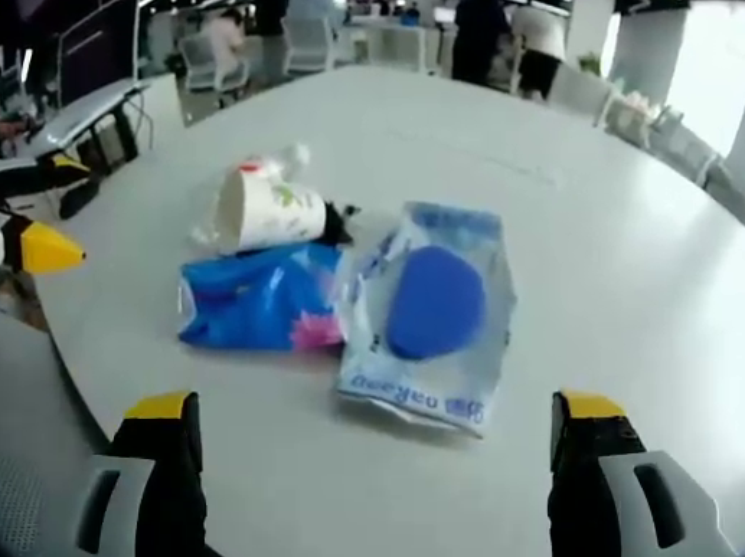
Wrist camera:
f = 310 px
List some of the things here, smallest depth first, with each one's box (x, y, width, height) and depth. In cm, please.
1. blue and white package: [337, 203, 180, 235], 18.3 cm
2. blue plastic packet: [179, 243, 164, 108], 20.4 cm
3. white paper cup: [216, 171, 110, 84], 21.4 cm
4. blue oval object: [386, 246, 100, 114], 23.1 cm
5. white office chair: [546, 62, 68, 65], 145.1 cm
6. white office chair: [367, 26, 62, 46], 185.4 cm
7. white office chair: [179, 33, 70, 62], 189.0 cm
8. white office chair: [282, 19, 55, 56], 191.6 cm

